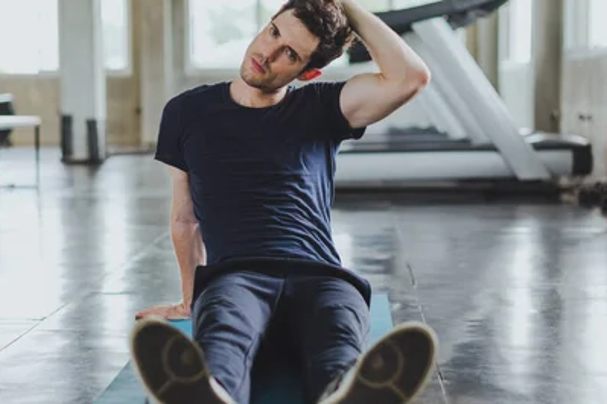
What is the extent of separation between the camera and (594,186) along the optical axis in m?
8.24

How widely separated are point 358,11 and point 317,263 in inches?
24.8

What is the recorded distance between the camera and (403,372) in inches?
84.2

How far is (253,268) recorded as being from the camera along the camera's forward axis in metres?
2.83

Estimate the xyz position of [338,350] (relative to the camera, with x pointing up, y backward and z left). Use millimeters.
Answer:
(-314, -2449, -74)

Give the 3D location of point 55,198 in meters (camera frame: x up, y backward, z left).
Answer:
(0.03, -8.61, 1.86)

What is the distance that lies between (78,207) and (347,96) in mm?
5281

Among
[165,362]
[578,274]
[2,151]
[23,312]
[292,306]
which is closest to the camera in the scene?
[165,362]

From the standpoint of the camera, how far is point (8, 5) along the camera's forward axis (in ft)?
57.3

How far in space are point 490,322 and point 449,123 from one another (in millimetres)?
7347

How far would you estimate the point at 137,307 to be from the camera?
4125mm

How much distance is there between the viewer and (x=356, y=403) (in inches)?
84.7

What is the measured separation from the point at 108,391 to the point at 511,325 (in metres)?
1.52

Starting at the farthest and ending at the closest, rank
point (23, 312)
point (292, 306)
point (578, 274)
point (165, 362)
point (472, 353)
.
point (578, 274) > point (23, 312) > point (472, 353) > point (292, 306) > point (165, 362)

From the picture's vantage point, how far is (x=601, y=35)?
32.4 ft

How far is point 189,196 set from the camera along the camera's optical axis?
3.11m

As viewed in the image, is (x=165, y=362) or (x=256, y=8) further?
(x=256, y=8)

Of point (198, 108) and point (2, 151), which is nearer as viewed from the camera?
point (198, 108)

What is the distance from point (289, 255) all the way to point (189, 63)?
15.0 m

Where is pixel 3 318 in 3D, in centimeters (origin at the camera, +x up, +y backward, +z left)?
(-40, -391, 102)

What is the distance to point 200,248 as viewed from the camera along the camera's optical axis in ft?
10.6

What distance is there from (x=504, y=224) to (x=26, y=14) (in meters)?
12.3

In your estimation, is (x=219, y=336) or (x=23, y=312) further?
(x=23, y=312)
